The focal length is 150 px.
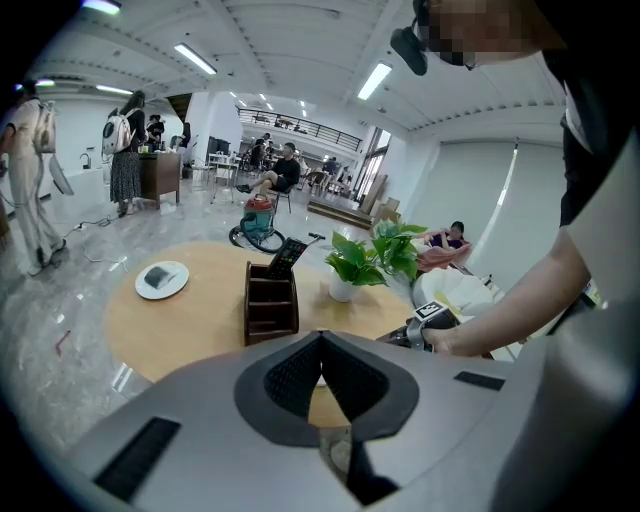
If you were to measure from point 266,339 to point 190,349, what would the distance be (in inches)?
6.30

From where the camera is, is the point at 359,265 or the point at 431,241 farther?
the point at 431,241

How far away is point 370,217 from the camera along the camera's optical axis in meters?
4.08

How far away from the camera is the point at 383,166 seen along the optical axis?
402.8 cm

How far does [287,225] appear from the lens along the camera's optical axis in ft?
7.43

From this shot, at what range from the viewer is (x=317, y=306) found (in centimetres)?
43.8

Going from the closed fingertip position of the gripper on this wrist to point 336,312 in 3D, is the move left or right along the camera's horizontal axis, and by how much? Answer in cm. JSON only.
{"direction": "right", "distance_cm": 4.6}

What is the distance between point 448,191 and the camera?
2.18 metres

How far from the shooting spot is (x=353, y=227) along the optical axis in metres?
3.53

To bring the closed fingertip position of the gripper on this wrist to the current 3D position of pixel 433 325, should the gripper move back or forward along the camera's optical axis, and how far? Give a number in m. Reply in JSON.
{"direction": "forward", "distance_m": 0.135}

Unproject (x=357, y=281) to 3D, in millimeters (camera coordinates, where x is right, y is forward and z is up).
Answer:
(106, 404, -63)

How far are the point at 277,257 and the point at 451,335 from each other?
1.224 feet

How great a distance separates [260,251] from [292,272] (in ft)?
3.81

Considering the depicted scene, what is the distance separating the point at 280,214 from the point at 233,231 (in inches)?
49.22

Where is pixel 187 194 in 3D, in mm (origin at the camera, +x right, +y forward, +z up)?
(-2441, 2176, 1195)

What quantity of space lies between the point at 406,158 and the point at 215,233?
442.7 centimetres

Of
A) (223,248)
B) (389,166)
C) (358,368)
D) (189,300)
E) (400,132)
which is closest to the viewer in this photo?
(358,368)

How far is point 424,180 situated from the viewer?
8.883 feet

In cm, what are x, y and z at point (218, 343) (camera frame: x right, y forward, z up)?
(-20.5, 25.4, -17.5)

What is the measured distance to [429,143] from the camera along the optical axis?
2.39m

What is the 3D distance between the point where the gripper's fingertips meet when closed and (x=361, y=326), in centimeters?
36.2

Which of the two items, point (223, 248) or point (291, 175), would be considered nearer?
point (223, 248)

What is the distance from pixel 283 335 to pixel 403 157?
4.73 meters

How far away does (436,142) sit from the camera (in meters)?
2.26

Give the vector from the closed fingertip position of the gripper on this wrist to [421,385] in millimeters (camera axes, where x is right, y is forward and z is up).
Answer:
(42, -58, -8)

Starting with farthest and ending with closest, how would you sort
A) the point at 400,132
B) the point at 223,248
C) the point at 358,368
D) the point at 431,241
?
the point at 400,132 → the point at 431,241 → the point at 223,248 → the point at 358,368

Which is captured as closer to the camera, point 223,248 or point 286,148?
point 223,248
